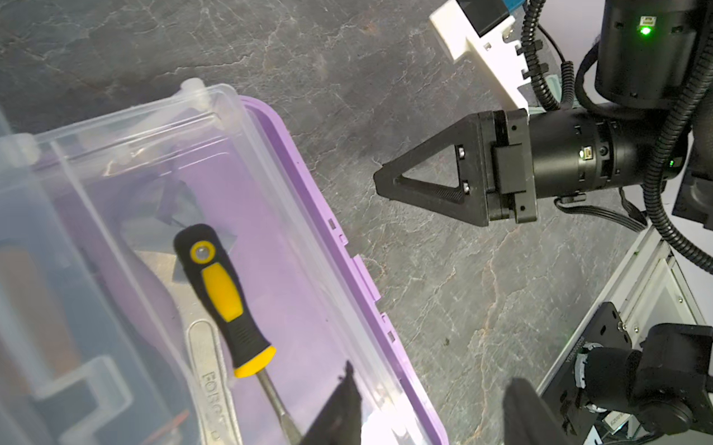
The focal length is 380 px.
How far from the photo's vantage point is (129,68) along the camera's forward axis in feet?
0.96

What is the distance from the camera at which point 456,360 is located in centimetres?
35.8

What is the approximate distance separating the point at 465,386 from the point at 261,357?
0.798 ft

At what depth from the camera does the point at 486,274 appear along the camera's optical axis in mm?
392

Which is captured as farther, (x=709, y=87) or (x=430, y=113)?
(x=430, y=113)

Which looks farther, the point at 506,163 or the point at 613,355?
the point at 613,355

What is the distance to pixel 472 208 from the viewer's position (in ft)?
0.69

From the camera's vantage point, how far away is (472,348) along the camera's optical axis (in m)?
0.37

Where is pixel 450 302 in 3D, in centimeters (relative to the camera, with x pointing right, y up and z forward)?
(9.5, -7.3, 36.7)

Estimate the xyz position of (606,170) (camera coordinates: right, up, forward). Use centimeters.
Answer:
(15.2, 2.9, 20.4)

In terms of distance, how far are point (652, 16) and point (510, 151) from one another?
0.291 ft

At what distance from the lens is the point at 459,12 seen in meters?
0.21

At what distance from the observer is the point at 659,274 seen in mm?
525

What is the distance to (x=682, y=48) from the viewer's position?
150 mm

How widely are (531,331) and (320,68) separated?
0.34 metres

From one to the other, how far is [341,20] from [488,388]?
0.37 m

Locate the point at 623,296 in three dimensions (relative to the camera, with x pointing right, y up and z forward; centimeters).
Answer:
(37.4, -9.8, 47.9)

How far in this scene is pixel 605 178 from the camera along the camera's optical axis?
205 mm

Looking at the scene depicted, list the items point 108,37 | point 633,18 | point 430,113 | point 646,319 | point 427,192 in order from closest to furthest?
point 633,18 → point 427,192 → point 108,37 → point 430,113 → point 646,319

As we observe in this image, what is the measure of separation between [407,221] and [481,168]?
0.16 metres

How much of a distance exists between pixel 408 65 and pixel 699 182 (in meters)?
0.30

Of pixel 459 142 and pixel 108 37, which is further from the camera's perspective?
pixel 108 37

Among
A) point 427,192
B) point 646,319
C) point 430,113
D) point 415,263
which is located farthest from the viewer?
point 646,319
